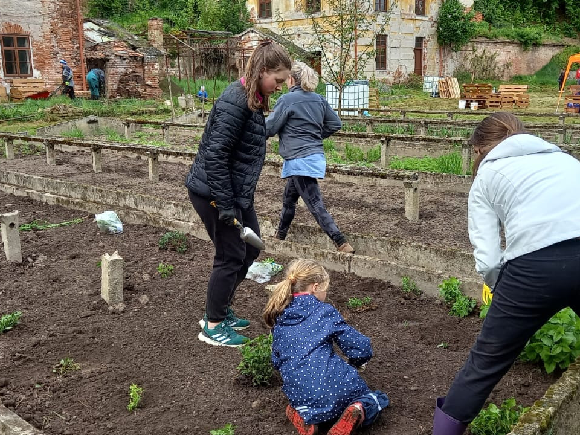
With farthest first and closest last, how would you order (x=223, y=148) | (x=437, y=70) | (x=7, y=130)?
(x=437, y=70) > (x=7, y=130) > (x=223, y=148)

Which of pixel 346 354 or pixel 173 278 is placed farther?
pixel 173 278

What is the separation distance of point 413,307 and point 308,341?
5.84ft

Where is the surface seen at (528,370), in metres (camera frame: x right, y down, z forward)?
(1.43, 0.92, 3.59)

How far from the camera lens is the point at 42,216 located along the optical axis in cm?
738

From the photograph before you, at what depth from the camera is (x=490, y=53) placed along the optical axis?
3829cm

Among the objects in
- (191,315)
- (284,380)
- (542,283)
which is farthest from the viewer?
(191,315)

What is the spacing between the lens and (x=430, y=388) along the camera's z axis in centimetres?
346

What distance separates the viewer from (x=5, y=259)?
19.1ft

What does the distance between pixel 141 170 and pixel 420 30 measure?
28743mm

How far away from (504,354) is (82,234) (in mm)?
5161

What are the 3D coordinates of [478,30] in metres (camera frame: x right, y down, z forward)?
(12.08, -11.96, 38.30)

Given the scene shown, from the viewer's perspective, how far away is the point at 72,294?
497 centimetres

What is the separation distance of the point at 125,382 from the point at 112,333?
732 millimetres

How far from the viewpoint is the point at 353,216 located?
7476mm

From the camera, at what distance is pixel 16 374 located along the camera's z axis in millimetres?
3709

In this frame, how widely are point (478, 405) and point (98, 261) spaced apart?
4087 millimetres

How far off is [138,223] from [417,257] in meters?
3.24

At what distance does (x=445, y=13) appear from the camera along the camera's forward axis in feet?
118

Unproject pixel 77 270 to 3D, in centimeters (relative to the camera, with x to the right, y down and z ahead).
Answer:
(-194, 48, 554)

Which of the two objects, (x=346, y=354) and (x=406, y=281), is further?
(x=406, y=281)

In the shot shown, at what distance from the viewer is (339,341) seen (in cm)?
307

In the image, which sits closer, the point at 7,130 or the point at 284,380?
the point at 284,380
